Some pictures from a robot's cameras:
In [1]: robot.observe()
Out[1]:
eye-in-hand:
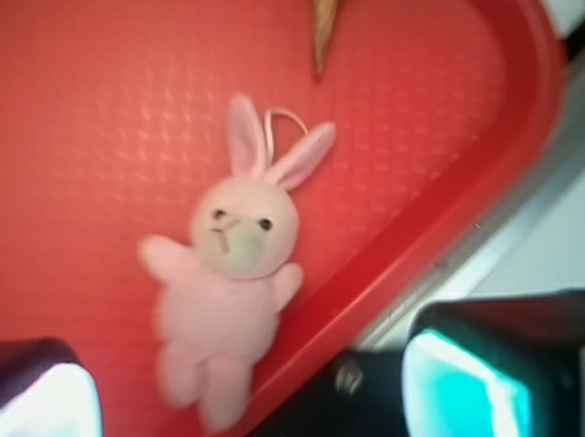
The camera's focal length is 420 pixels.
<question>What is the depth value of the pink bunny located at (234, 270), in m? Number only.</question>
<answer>0.129</answer>
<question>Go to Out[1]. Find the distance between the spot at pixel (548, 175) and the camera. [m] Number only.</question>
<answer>0.174</answer>
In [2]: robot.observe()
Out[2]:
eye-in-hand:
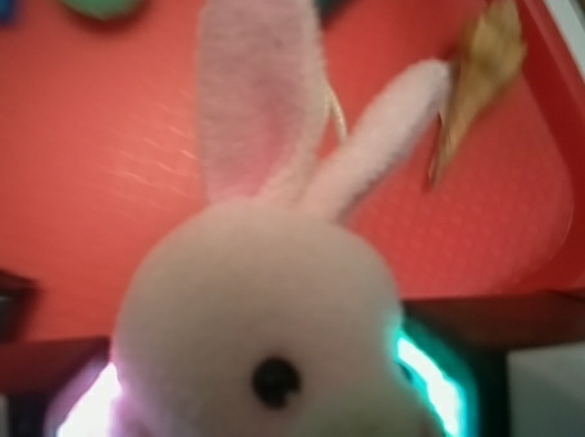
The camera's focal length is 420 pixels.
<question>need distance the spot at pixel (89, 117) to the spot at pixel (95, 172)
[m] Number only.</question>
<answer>0.024</answer>
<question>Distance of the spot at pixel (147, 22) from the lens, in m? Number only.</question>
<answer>0.175</answer>
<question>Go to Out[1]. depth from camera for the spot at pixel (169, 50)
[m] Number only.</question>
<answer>0.161</answer>
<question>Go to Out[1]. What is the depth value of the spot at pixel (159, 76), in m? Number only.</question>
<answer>0.160</answer>
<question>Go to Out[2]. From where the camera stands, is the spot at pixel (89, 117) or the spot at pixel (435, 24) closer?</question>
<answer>spot at pixel (89, 117)</answer>
